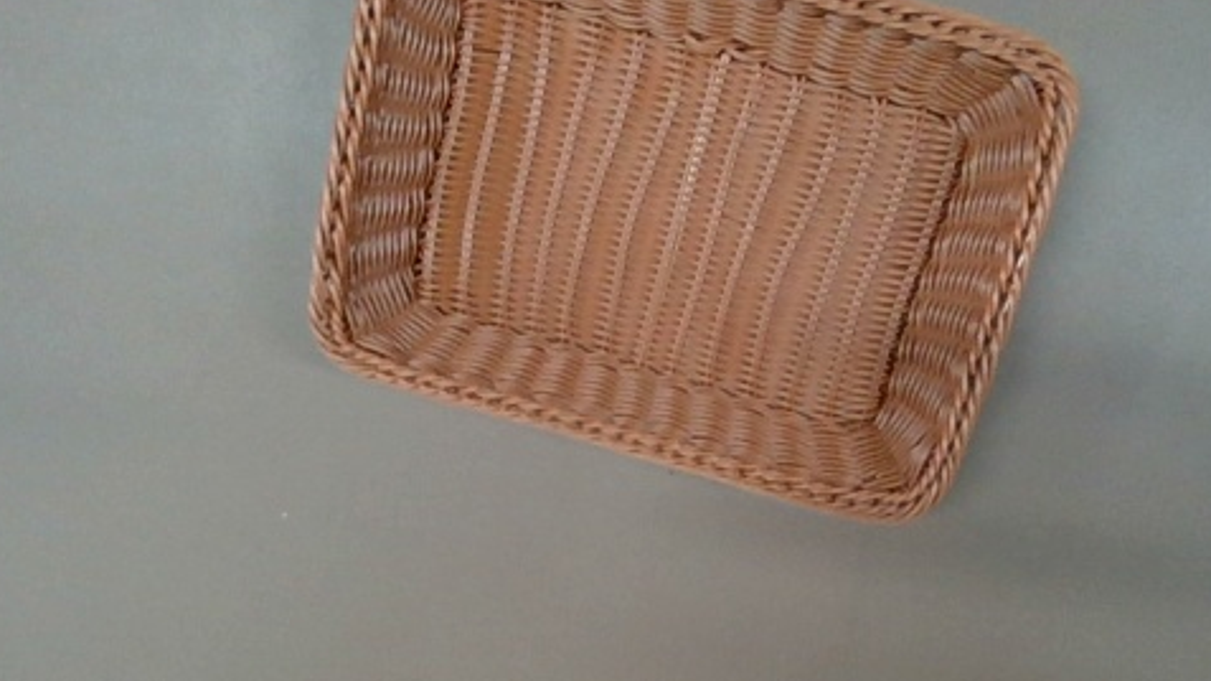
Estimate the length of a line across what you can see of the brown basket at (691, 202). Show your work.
Physical size: about 34.3 cm
Edges: (344, 100), (1016, 298)
Apparent size = sqrt((1016 - 344)^2 + (298 - 100)^2) = 701 px
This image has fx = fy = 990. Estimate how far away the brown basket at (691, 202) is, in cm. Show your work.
Depth = focal length * physical size / apparent size = 990 * 34.3 / 701 = 48.4 cm
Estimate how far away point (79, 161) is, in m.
0.549
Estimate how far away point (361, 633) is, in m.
0.611
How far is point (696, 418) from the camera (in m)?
0.540
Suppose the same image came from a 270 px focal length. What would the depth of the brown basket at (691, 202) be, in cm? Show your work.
Depth = focal length * physical size / apparent size = 270 * 34.3 / 701 = 13.2 cm
